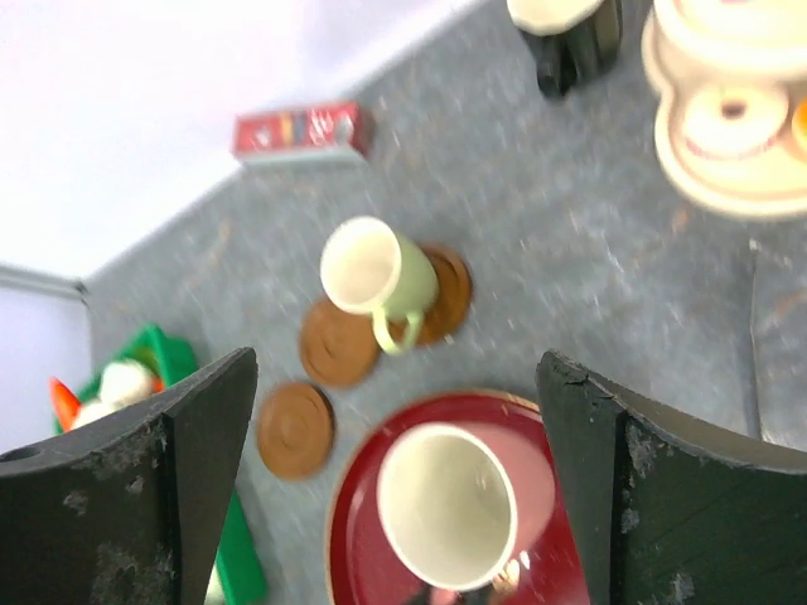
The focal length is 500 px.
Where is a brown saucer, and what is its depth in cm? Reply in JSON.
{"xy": [295, 422], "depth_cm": 56.1}
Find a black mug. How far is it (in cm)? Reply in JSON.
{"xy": [573, 56], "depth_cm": 41.4}
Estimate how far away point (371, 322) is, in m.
0.53
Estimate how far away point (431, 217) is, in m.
0.53
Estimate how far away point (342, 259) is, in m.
0.46
